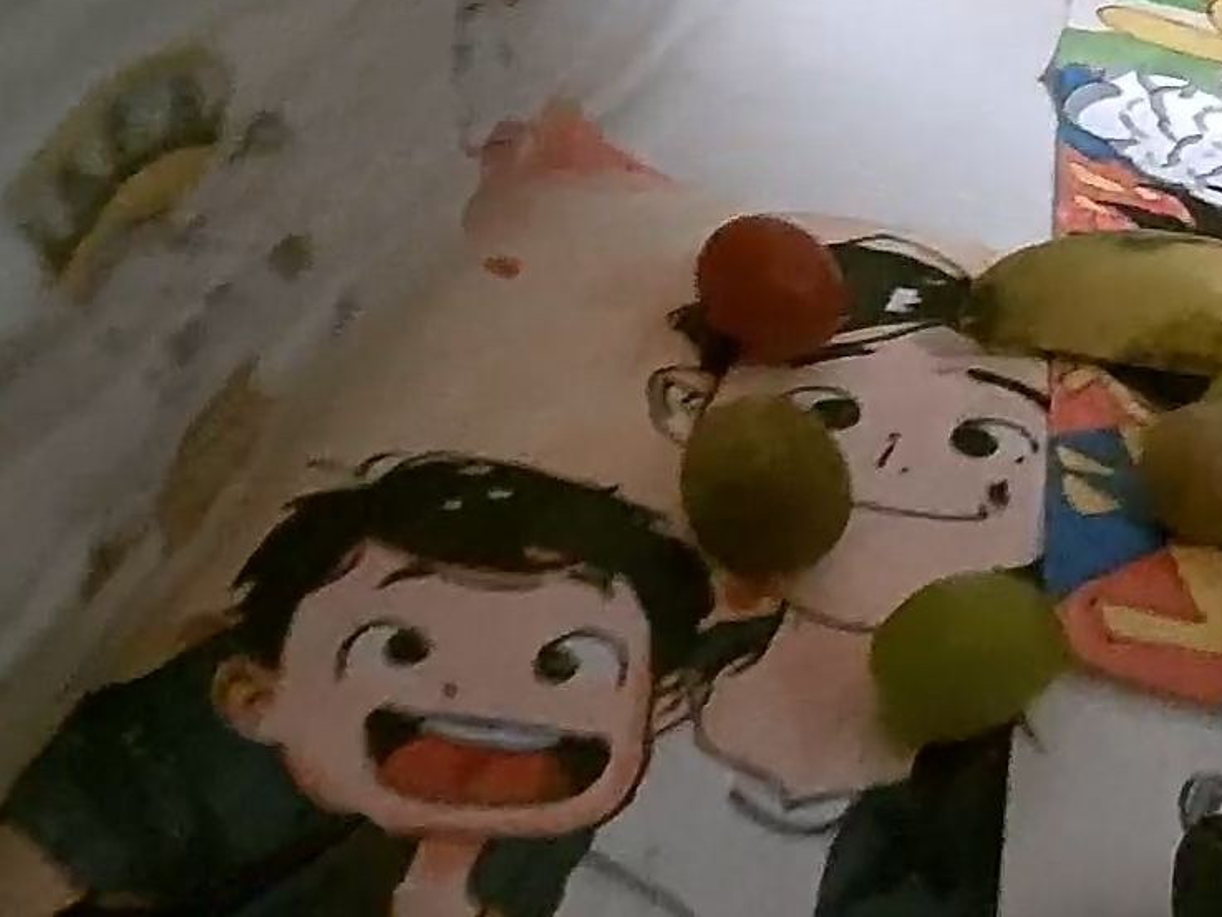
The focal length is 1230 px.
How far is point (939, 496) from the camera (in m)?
0.229
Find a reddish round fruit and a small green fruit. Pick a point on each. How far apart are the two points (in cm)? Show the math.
Reddish round fruit: pixel (773, 294), depth: about 24.2 cm
Small green fruit: pixel (967, 654), depth: about 17.5 cm
Offset across the image: about 7.0 cm
Depth offset = 24.2 - 17.5 = 6.7 cm
Distance = sqrt(offset across the image^2 + depth offset^2) = sqrt(7.0^2 + 6.7^2) = 9.7 cm
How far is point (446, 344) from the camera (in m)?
0.234
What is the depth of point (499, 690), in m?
0.184
